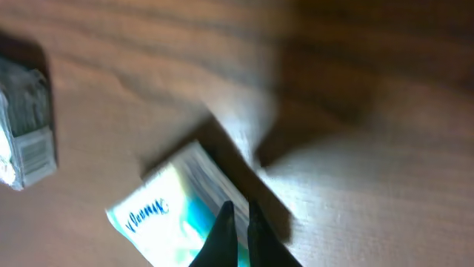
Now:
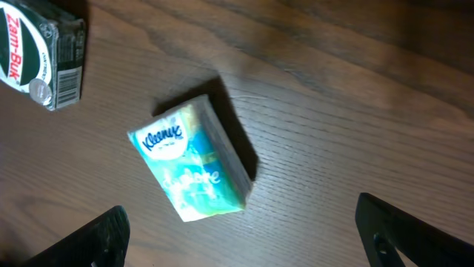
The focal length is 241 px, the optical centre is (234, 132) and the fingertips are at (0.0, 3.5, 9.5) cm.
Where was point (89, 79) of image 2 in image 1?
[63, 140]
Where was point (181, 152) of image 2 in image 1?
[174, 231]
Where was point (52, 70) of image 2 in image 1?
[9, 145]
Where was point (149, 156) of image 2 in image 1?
[136, 240]
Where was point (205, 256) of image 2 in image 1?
out of view
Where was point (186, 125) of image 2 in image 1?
[174, 195]
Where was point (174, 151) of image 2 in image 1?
[165, 231]
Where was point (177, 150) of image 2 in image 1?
[168, 229]
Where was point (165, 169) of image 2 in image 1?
[161, 255]
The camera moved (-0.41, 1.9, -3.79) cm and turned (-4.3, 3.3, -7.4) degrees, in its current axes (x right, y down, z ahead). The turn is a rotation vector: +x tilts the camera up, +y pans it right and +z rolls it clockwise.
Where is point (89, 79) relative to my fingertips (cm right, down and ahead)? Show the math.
Match in image 1: (63, 140)
Lens distortion: small
Without the rotation = (63, 140) rotated by (4.3, -3.3, 7.4) degrees = (42, 98)
Disparity in x = 42 − 89 = -47 px
Pixels from centre = 42 − 234 = -192 px
Depth = (focal length × move right − pixels from centre × move ahead) ÷ disparity = (241 × (-0.41) − (-192) × (-3.79)) ÷ (-47) = (-98.81 − 727.68) ÷ (-47) = -826.49 ÷ (-47) = 17.6 cm
Right of the camera = (x − centre x) × depth ÷ focal length = (89 − 234) × 17.6 ÷ 241 = -10.6 cm
Down from the camera = (y − centre y) × depth ÷ focal length = (79 − 132) × 17.6 ÷ 241 = -3.9 cm
From the fingertips = (right, down, depth) − fingertips = (-10.6, -3.9, 17.6) − (0.0, 3.5, 9.5) = (-10.6, -7.4, 8.1) cm
Between the fingers? no
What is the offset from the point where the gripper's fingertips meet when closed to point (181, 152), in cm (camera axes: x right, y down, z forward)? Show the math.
Match in image 1: (174, 231)
Lens distortion: small
Without the rotation = (174, 231) rotated by (4.3, -3.3, 7.4) degrees = (150, 203)
Disparity in y = 203 − 152 = 51 px
Pixels from centre = 203 − 132 = 71 px
Depth = (focal length × move down − pixels from centre × move ahead) ÷ disparity = (241 × 1.9 − 71 × (-3.79)) ÷ 51 = (457.9 − (-269.09)) ÷ 51 = 726.99 ÷ 51 = 14.3 cm
Right of the camera = (x − centre x) × depth ÷ focal length = (181 − 234) × 14.3 ÷ 241 = -3.1 cm
Down from the camera = (y − centre y) × depth ÷ focal length = (152 − 132) × 14.3 ÷ 241 = 1.2 cm
From the fingertips = (right, down, depth) − fingertips = (-3.1, 1.2, 14.3) − (0.0, 3.5, 9.5) = (-3.1, -2.3, 4.8) cm
Between the fingers? no
